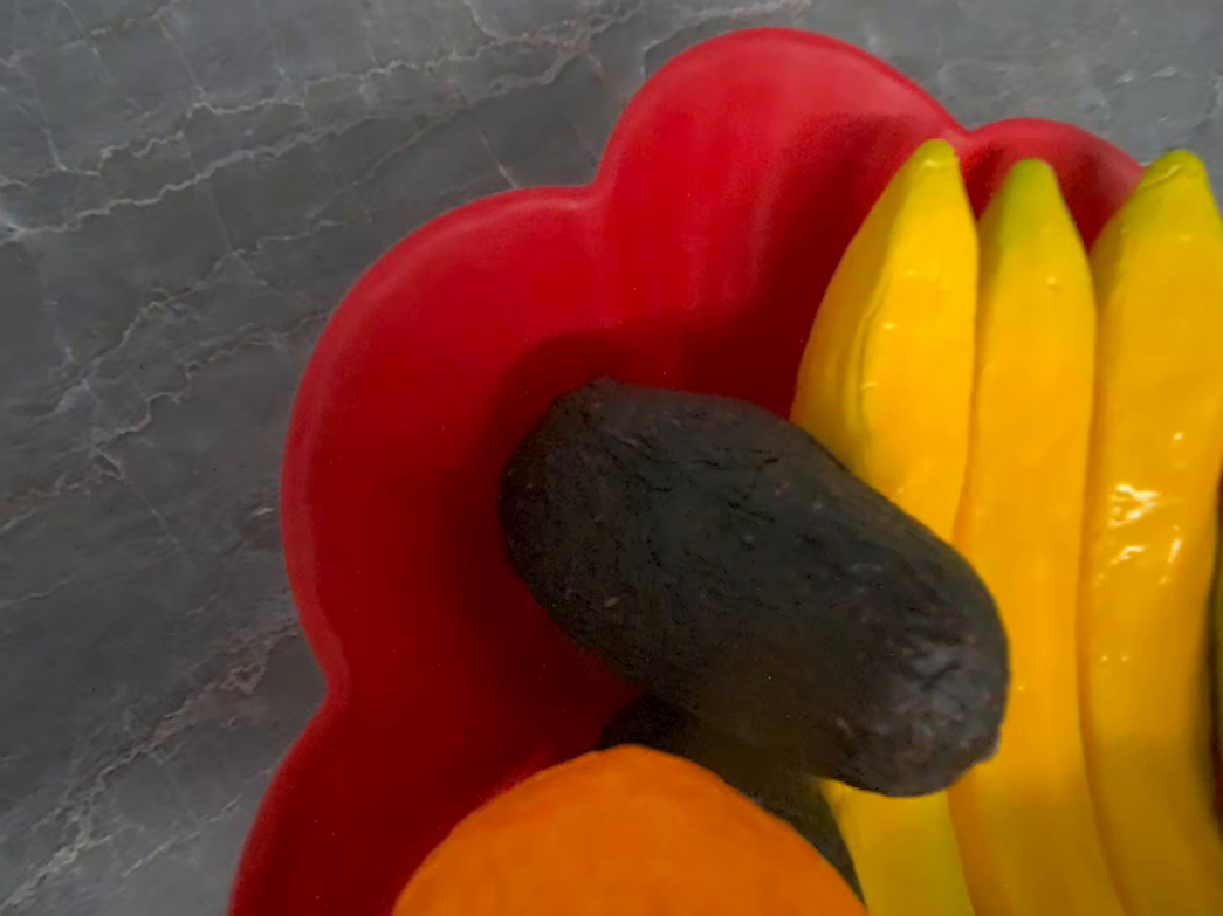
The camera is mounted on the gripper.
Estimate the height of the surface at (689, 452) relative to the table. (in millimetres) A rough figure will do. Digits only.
54

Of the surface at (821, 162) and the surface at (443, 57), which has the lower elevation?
surface at (443, 57)

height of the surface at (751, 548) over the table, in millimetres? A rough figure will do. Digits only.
60

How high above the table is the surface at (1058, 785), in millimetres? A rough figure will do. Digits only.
34

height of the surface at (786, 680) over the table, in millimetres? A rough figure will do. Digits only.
60

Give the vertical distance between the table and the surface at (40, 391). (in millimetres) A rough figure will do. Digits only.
0

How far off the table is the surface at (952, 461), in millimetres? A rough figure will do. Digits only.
46

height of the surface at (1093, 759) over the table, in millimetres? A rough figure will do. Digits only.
33

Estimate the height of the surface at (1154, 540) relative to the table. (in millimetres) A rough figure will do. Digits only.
47

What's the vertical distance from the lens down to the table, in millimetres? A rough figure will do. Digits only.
173

